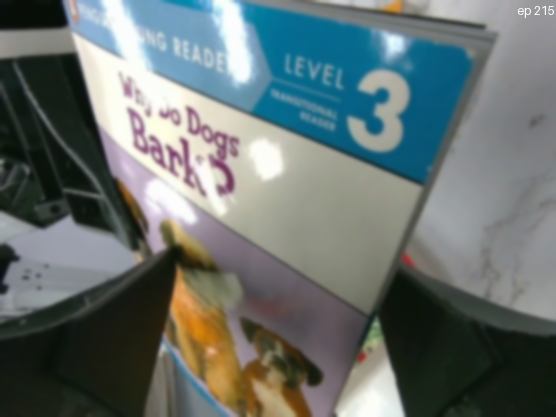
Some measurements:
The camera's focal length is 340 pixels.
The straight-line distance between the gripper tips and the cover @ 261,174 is 6.7 cm.
